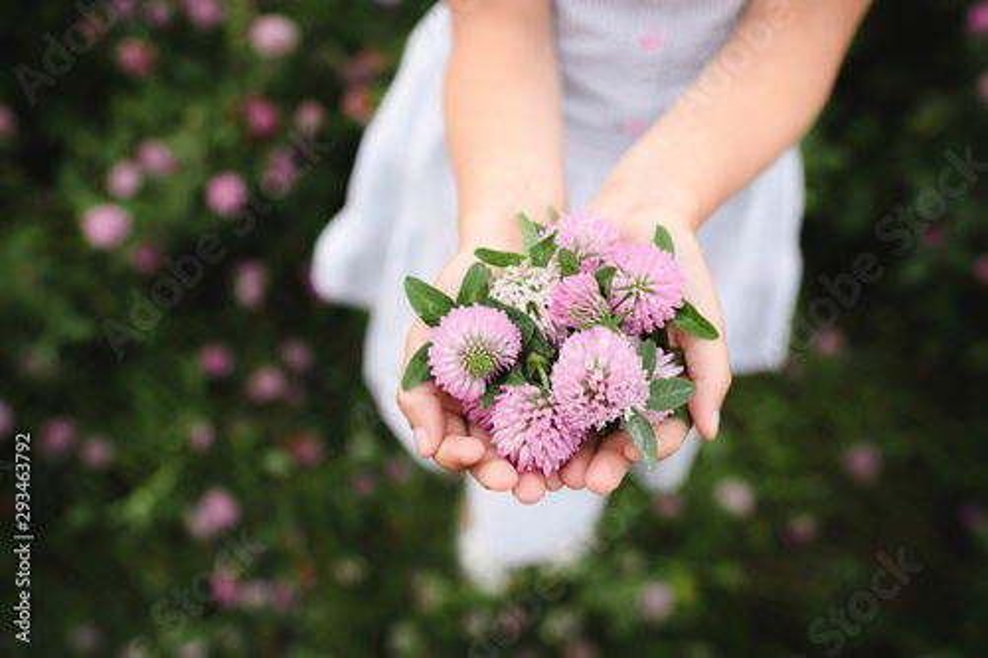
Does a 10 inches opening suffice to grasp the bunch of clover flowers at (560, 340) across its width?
yes
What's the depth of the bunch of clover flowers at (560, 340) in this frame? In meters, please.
Estimated at 0.428 meters.
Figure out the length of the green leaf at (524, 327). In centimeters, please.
It's 3.1 centimeters long.
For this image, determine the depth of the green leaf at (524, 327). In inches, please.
Maybe 16.4 inches.
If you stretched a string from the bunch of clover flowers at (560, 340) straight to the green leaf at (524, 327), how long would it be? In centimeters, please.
It's about 2.0 centimeters.
